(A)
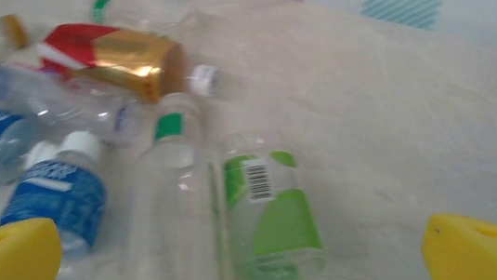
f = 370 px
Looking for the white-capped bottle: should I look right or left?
left
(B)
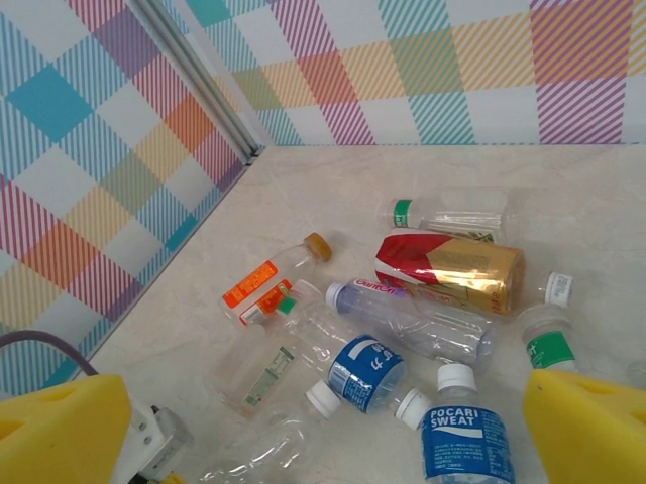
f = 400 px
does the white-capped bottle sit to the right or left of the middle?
right
